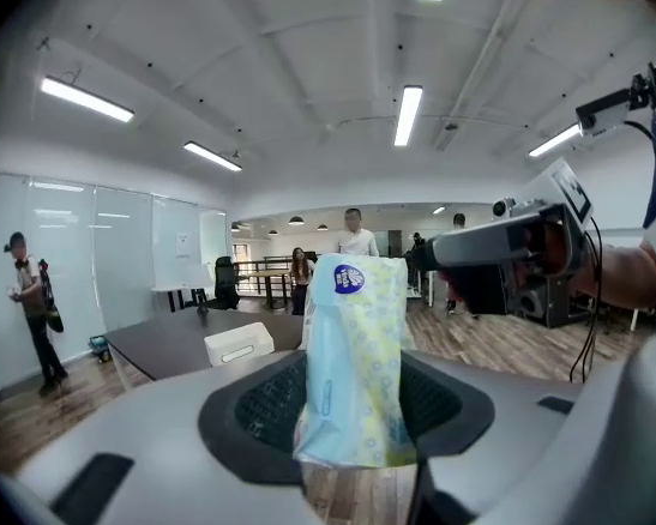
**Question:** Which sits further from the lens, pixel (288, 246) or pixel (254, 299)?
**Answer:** pixel (288, 246)

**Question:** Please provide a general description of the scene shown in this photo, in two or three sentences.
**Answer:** The photo shows a bright indoor room with a wood-look floor, a white ceiling with long light fixtures, and several people standing in the background. In the foreground, a soft plastic packet is held between the jaws of a gripper. A dark table with a white object near its edge stands behind it, and further robotic equipment is visible on the right.

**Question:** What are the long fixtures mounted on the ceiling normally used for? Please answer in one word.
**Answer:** Lighting

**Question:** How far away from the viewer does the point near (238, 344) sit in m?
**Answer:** 0.6

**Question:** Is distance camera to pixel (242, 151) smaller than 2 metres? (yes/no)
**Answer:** no

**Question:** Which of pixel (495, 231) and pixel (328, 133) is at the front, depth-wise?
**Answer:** pixel (495, 231)

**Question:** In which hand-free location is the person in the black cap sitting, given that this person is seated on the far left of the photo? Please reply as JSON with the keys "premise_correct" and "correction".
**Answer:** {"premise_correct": false, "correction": "The person in the cap on the far left is standing, not sitting."}

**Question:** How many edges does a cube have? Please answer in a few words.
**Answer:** It has twelve edges.

